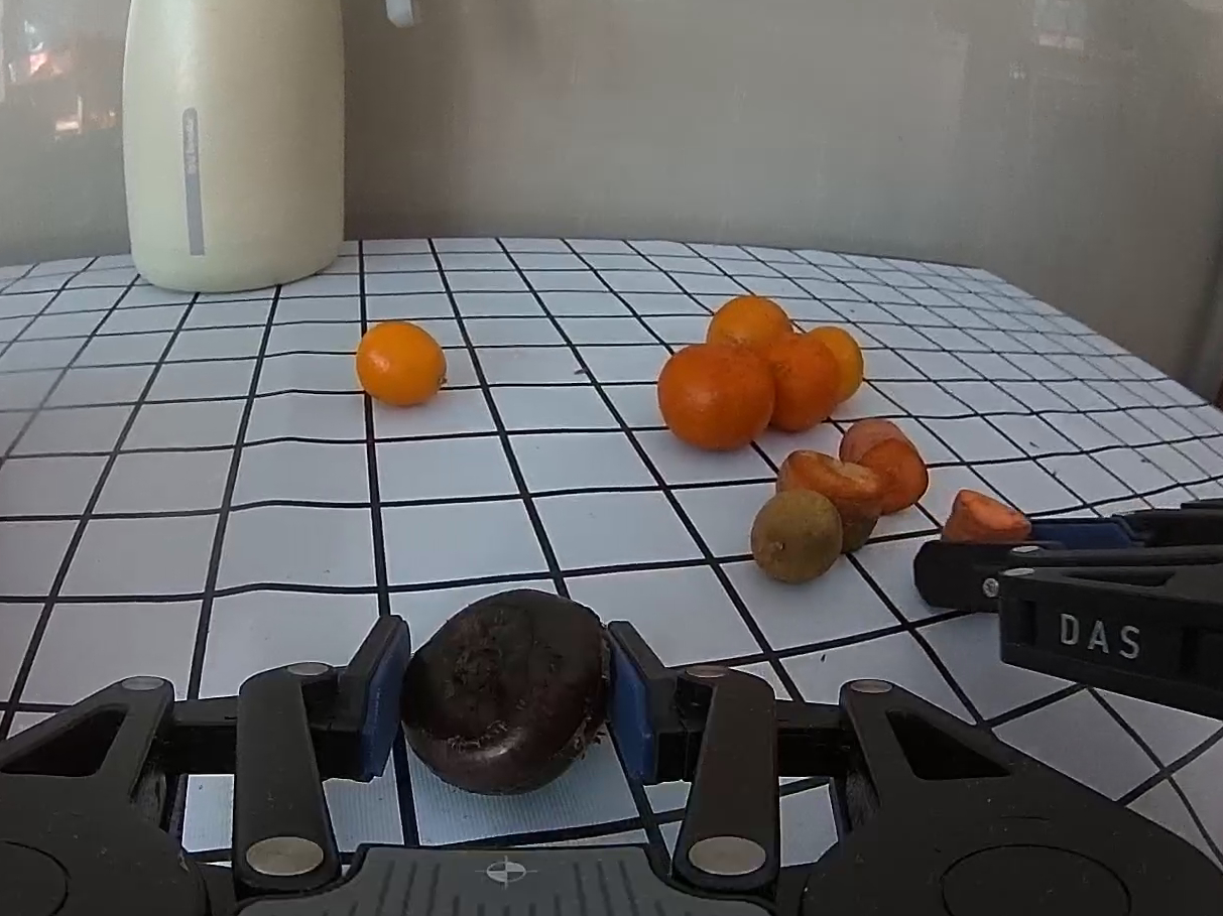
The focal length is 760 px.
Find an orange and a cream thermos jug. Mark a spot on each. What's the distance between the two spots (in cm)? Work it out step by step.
Orange: pixel (717, 395), depth ≈ 25.2 cm
Cream thermos jug: pixel (235, 40), depth ≈ 32.7 cm
Gap in the image plane ≈ 28.6 cm
Depth gap = 32.7 - 25.2 = 7.5 cm
Straight-line distance = √(gap in the image plane² + depth gap²) = √(28.6² + 7.5²) = 29.6 cm
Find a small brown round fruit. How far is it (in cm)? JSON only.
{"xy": [796, 536], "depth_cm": 19.4}
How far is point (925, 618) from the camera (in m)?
0.192
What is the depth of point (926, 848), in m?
0.056
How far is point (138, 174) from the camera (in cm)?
36.0
